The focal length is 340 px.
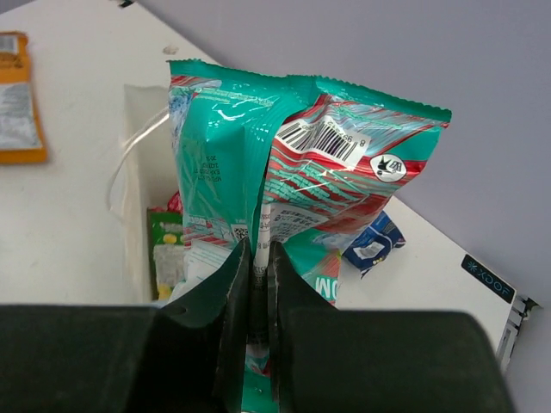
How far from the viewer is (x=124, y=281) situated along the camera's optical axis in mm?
487

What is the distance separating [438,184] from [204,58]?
21.01 inches

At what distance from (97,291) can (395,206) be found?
0.530m

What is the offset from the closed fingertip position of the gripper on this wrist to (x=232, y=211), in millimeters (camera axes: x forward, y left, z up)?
(3, 13, 17)

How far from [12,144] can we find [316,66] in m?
0.500

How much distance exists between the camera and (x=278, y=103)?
0.444 feet

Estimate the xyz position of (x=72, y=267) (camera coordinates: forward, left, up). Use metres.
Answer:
(0.481, 0.293, -0.080)

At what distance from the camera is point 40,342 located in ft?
0.103

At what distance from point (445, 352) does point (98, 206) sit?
578mm

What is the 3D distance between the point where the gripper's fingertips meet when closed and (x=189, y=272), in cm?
5.8

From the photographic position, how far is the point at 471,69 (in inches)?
17.20

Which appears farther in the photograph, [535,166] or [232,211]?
[535,166]

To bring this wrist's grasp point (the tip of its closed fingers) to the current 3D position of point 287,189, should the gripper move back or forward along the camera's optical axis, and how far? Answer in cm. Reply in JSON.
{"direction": "back", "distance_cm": 2.0}

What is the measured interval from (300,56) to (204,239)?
1.670 ft

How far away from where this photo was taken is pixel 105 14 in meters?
0.711

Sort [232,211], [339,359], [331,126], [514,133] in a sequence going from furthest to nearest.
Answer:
[514,133] > [232,211] > [331,126] > [339,359]

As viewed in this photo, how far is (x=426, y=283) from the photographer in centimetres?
59.1

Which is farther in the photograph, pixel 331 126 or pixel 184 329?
pixel 331 126

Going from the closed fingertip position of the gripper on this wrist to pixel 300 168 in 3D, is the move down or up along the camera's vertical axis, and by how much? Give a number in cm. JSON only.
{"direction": "up", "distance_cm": 3.3}

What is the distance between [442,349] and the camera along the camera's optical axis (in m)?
0.031

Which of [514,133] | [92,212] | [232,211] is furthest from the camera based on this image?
[92,212]

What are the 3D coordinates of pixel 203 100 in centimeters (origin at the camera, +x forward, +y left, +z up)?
(13.6, 2.9, 4.5)

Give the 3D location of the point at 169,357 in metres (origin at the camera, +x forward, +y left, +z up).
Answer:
(0.046, 0.015, -0.020)

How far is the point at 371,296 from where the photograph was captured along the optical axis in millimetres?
558

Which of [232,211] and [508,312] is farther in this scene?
[508,312]

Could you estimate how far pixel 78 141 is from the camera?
57.0 centimetres
